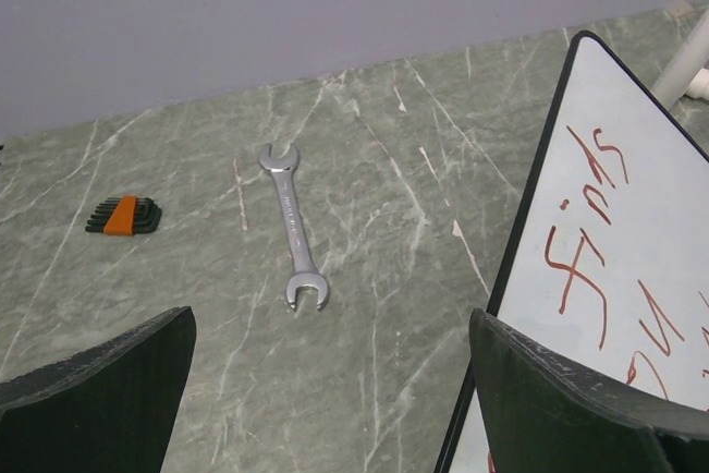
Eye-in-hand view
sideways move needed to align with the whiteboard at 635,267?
right: 21.3 cm
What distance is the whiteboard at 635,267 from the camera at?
about 34.2 cm
